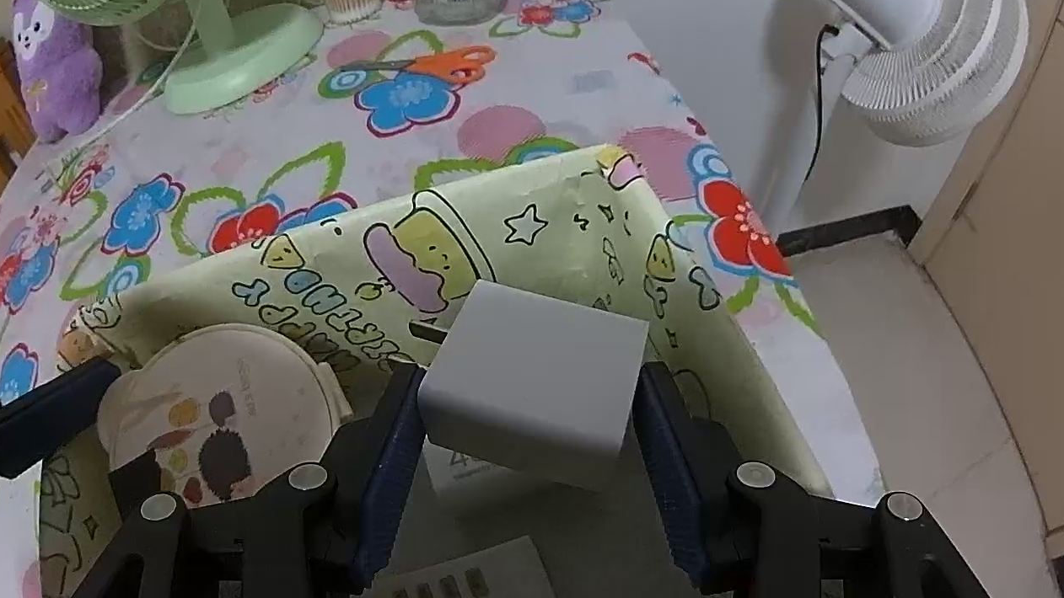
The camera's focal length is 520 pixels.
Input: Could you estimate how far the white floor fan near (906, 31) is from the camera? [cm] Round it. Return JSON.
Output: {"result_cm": 41}
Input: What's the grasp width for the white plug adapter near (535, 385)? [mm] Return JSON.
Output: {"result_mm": 45}
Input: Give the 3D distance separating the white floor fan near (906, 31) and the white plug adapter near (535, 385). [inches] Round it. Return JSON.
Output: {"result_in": 22}
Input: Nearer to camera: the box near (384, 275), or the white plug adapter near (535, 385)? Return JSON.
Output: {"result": "white plug adapter"}
